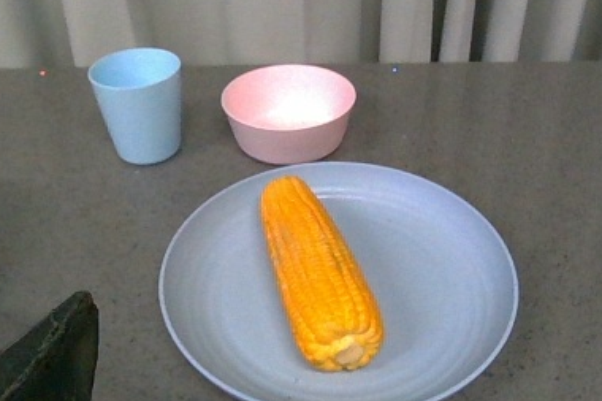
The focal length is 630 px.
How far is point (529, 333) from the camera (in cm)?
39.4
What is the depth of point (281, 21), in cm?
70.2
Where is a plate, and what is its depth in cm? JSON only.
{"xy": [436, 263], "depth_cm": 43.6}
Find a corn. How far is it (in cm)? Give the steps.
Location: (330, 306)
Edges: (280, 285), (355, 260)
Size in the image = √((355 − 280)² + (285 − 260)²) = 79 px
Real size ≈ 4.8 cm
Depth = focal length × real size / size in the image = 630 × 4.8 / 79 = 38.3 cm
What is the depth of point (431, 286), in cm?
42.0
